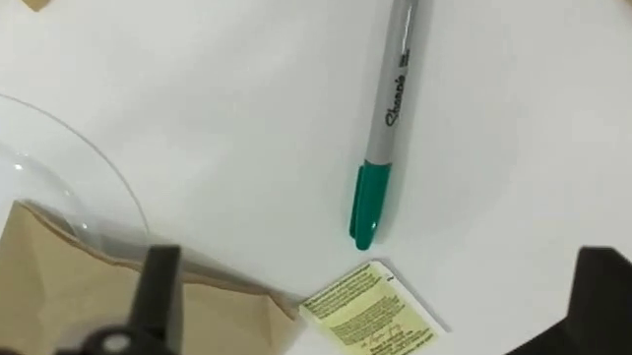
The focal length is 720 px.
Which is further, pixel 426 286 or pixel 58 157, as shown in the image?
pixel 426 286

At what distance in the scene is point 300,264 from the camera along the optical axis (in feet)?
1.256

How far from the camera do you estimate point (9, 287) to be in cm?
36.1

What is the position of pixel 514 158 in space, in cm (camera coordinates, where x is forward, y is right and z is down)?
(35.9, 9.4, -0.9)

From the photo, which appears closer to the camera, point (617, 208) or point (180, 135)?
point (180, 135)

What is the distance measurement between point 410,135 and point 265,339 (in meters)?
0.139

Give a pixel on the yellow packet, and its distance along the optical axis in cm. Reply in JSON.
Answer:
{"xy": [373, 319], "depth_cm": 39.8}

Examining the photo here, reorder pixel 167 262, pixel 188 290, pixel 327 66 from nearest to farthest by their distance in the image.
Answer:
pixel 167 262
pixel 327 66
pixel 188 290

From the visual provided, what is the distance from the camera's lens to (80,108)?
13.25 inches

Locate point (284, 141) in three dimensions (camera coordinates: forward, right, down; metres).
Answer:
(0.349, -0.016, -0.018)

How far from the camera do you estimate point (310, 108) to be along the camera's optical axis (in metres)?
0.342

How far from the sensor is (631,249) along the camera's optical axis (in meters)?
0.385

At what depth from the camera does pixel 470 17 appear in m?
0.325

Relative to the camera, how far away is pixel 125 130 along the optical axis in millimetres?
342

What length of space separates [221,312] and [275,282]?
33 millimetres

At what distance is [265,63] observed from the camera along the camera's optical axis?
0.330m

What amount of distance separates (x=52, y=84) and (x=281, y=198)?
0.407 ft
